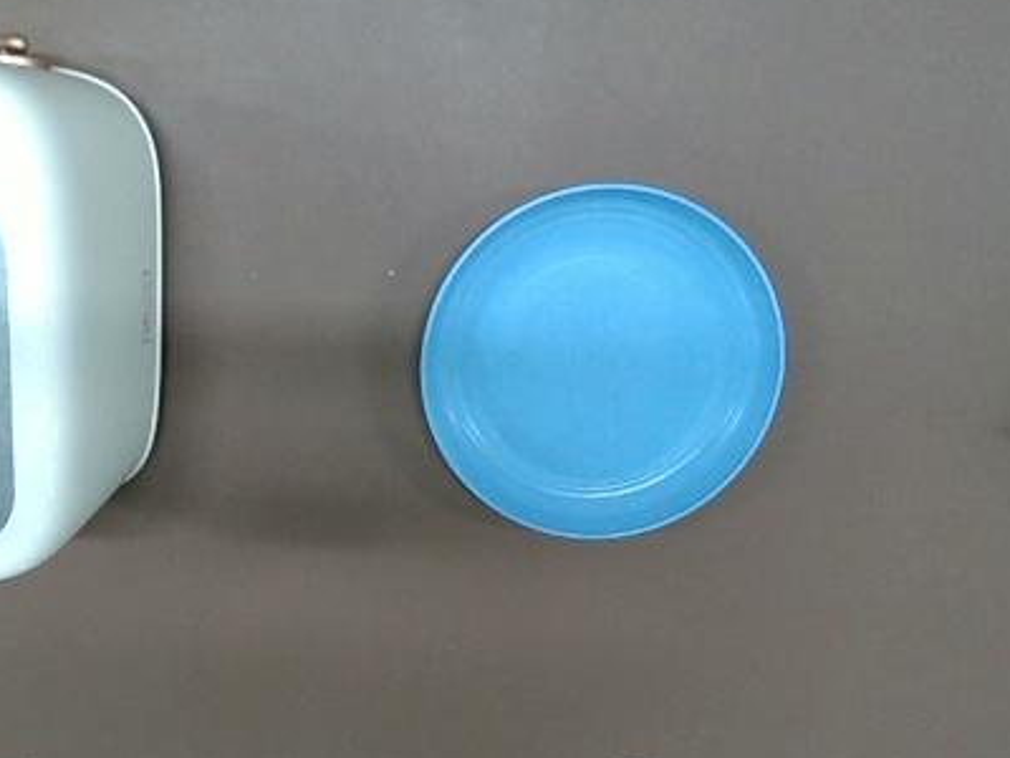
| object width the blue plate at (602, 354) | 20 cm |
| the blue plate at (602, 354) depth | 55 cm |
